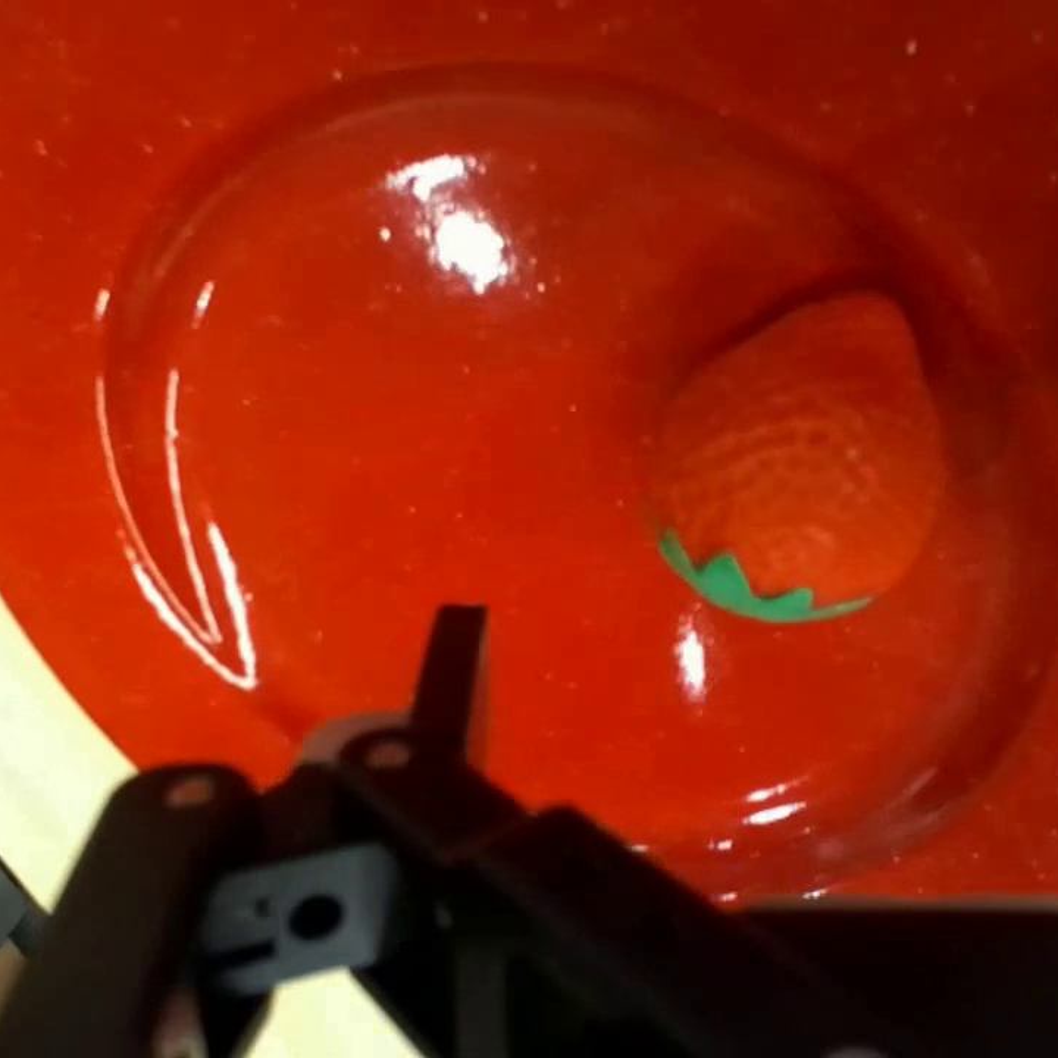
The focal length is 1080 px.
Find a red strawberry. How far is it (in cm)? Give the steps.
Position in the image: (805, 457)
Opposite edges: (766, 326), (829, 617)
Size in pixels = sqrt((829 - 766)^2 + (617 - 326)^2) = 298 px
True size: about 4.7 cm
Depth = focal length * true size / size in pixels = 1080 * 4.7 / 298 = 17.0 cm
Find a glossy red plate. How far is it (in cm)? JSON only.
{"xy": [351, 441], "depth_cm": 22.0}
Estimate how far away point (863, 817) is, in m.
0.23
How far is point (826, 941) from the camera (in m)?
0.09
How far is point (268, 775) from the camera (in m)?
0.28
